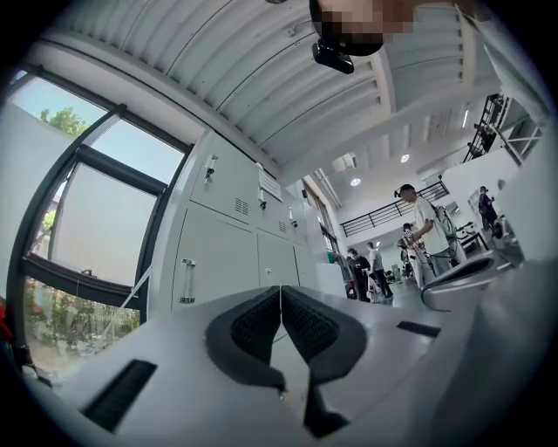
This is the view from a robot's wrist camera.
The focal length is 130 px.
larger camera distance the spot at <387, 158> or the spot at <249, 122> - the spot at <387, 158>
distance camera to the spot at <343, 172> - 4.98 meters
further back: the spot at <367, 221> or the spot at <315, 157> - the spot at <367, 221>
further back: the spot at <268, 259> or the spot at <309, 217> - the spot at <309, 217>
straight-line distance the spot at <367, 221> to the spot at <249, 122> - 5.81 meters
